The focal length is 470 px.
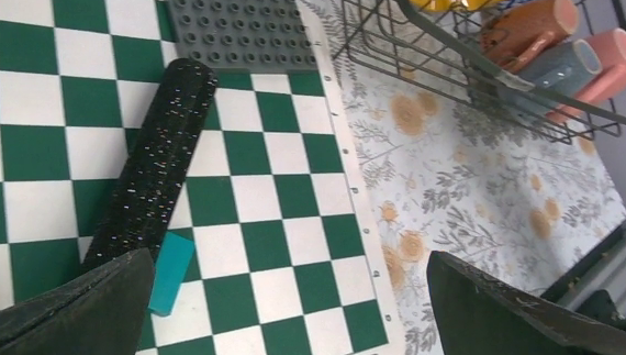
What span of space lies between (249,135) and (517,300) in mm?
299

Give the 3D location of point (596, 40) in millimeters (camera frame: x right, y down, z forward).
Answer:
(321, -155, 553)

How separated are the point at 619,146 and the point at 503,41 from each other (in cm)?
31.0

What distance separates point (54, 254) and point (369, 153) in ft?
0.922

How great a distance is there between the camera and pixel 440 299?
135 millimetres

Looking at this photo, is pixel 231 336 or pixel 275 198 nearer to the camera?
pixel 231 336

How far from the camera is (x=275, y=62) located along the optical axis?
0.407 metres

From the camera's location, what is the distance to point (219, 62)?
37.2 centimetres

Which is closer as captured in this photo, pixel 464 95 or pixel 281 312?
pixel 281 312

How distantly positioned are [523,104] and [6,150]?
1.640ft

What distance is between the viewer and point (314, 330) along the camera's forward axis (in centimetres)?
34.8

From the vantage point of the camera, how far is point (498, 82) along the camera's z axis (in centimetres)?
53.9

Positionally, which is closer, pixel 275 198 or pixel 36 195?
pixel 36 195

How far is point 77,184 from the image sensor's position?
290 millimetres

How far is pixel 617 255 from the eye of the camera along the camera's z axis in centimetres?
64.6

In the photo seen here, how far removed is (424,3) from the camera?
0.559 metres

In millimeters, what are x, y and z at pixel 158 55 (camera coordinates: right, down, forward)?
(-117, -92, 356)
